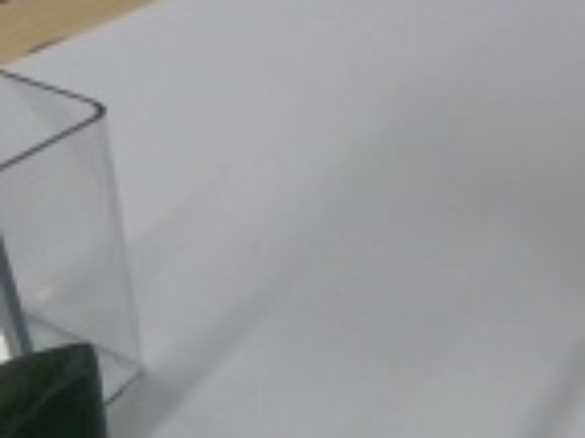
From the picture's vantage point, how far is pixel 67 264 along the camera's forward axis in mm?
231

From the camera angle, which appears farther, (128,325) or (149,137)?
(149,137)

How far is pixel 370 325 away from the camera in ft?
0.957

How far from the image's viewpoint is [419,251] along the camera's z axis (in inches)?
12.87

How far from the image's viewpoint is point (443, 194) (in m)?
0.359

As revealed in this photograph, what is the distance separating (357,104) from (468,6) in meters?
0.147

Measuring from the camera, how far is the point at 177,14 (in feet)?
1.687

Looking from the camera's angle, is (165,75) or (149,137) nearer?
(149,137)

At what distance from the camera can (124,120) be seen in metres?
0.412

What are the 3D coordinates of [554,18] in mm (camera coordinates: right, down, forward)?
(154, -118, 517)

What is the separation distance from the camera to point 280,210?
351mm

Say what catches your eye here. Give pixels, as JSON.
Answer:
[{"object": "clear holder", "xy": [67, 227]}]

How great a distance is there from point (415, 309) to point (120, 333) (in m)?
0.097

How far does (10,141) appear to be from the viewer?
251mm

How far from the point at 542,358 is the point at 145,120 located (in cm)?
21.5

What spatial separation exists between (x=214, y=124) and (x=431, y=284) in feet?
0.473

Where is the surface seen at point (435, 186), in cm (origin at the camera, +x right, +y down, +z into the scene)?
(6.0, -1.4, 36.5)
